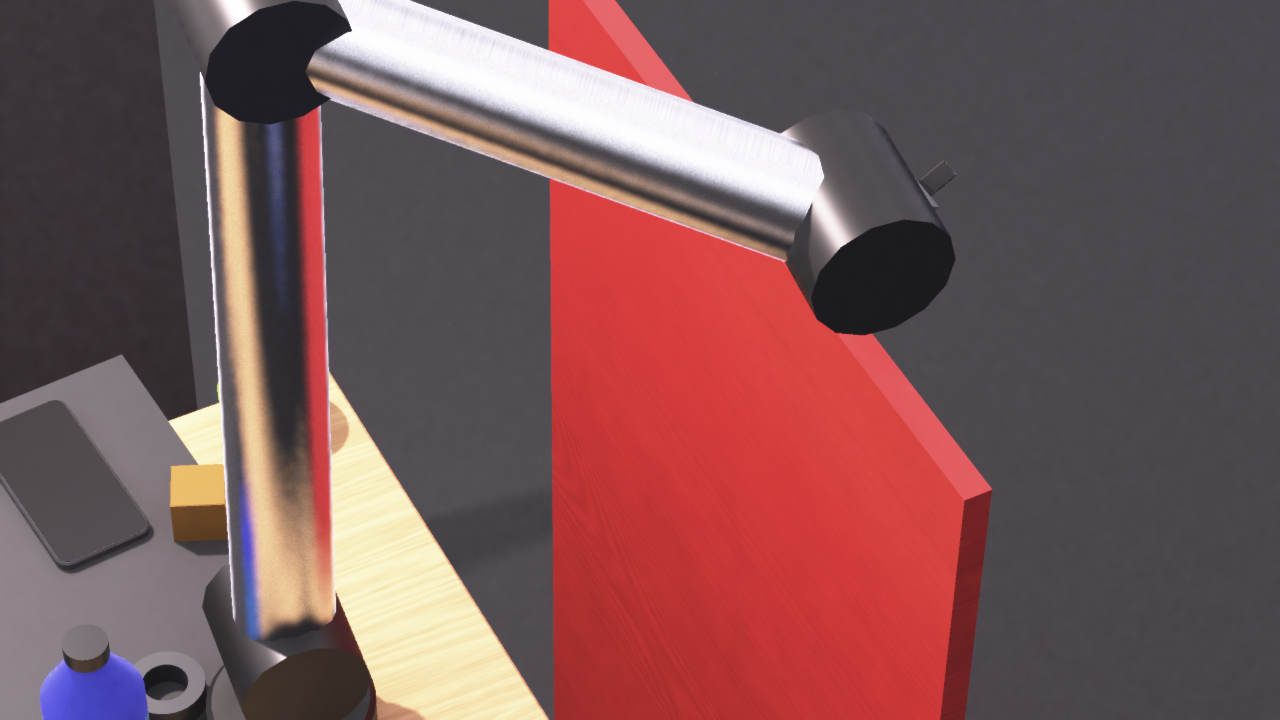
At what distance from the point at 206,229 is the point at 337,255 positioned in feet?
0.458

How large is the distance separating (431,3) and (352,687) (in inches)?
66.16

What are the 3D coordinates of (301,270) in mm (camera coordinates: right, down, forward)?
(-202, -53, 2277)

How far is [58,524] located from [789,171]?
0.806 m

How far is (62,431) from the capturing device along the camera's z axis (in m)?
2.812

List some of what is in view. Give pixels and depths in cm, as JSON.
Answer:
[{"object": "block", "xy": [198, 503], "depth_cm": 272.4}]

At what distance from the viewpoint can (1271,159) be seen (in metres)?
3.961

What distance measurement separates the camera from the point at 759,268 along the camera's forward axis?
100.14 inches

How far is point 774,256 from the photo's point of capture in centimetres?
219.0

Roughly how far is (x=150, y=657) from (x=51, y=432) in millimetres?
240

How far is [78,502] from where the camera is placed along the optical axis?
2.764 m

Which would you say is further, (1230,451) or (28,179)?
(1230,451)

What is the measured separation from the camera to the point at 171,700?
8.616 feet

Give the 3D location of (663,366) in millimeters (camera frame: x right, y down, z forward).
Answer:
(17, 5, 2781)

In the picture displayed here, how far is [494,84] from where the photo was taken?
214.3cm

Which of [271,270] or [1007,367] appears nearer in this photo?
[271,270]

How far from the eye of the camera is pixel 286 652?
2502 millimetres

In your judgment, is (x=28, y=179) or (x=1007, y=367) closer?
(x=28, y=179)
